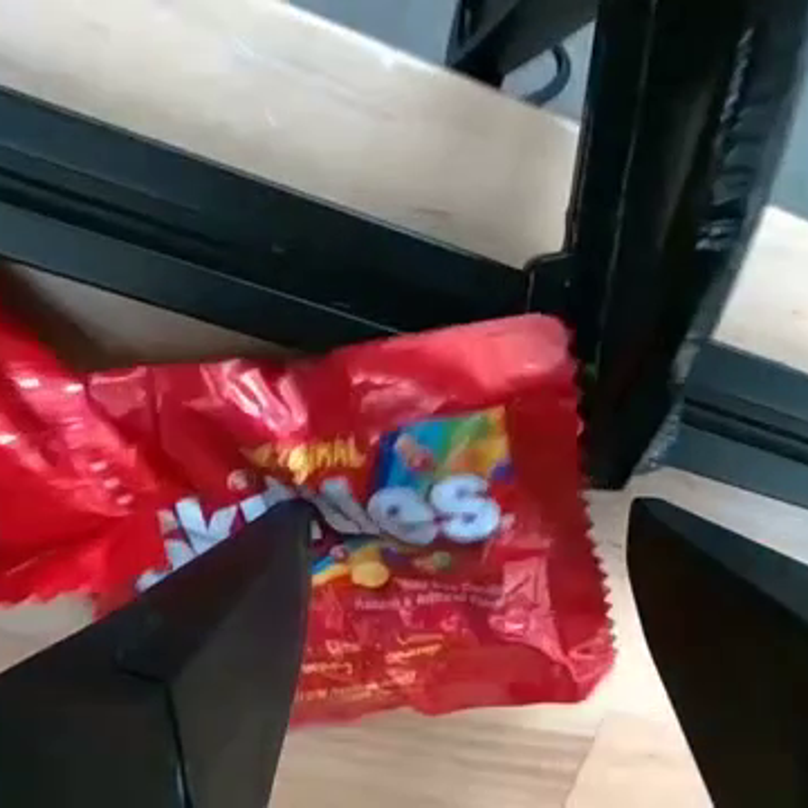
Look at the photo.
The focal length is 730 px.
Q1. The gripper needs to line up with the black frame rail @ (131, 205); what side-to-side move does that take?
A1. The sideways correction needed to align the end effector with the black frame rail @ (131, 205) is 1.8 inches to the left.

